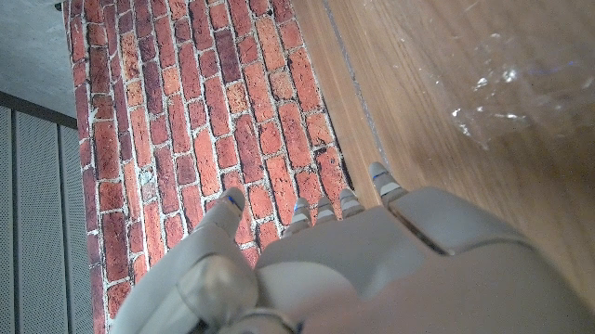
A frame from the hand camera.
The camera sees the wrap near <521, 88> at a depth of 9.4cm.
The distance from the camera to the point at <58, 38> is 93.9cm.
Measured from the camera, the point at <69, 162> is 119.7cm away.
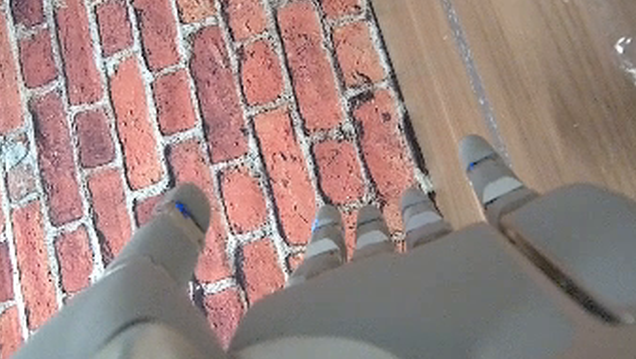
The camera sees the point at <263, 133> at a depth of 59.2cm.
The distance from the camera to the point at <299, 70> is 59.2cm.
Measured from the camera, the point at <368, 61> is 58.2cm away.
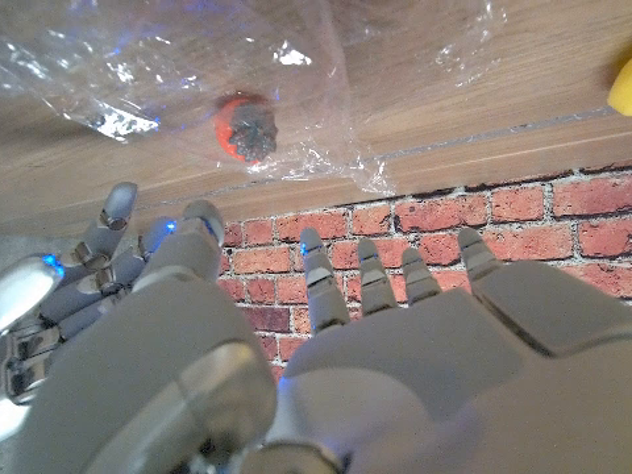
The camera sees the point at <258, 238> at a depth of 76.9cm.
The distance from the camera to the point at <389, 137> is 29.9cm.
Measured from the camera, the point at <112, 178> is 38.0cm away.
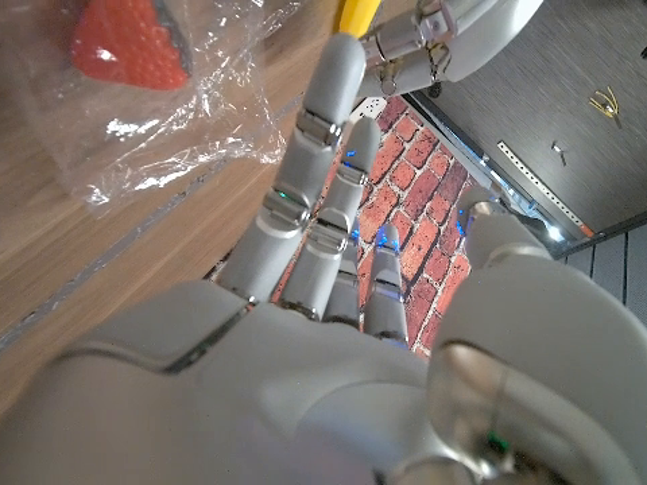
The camera sees the wrap near <171, 128> at a depth of 25.6cm.
The distance from the camera to the point at <570, 109> is 147.1cm.
Measured from the camera, the point at <549, 216> is 186.0cm away.
